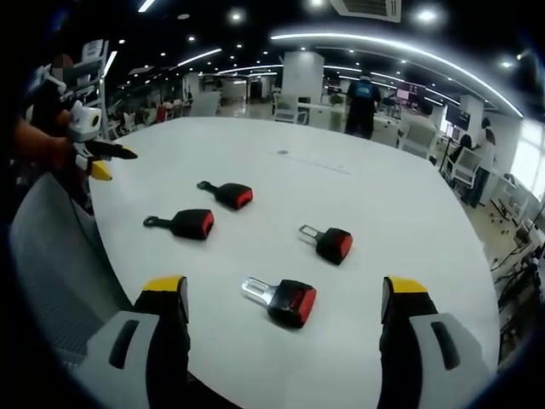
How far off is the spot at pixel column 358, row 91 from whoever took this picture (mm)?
Seen from the camera, the spot at pixel column 358, row 91 lies at a depth of 2224mm.

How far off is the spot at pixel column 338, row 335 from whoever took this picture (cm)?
The spot at pixel column 338, row 335 lies at roughly 17cm from the camera.

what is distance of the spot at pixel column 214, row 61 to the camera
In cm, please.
The range from the camera to the spot at pixel column 214, row 61 is 485cm.

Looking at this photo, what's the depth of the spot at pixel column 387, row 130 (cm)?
From the viewpoint of this photo, the spot at pixel column 387, row 130 is 237cm away.

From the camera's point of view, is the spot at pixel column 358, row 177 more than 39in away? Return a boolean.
false

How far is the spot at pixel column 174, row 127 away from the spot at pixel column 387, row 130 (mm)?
Straight-line distance, the spot at pixel column 174, row 127 to the spot at pixel column 387, row 130: 2911mm.

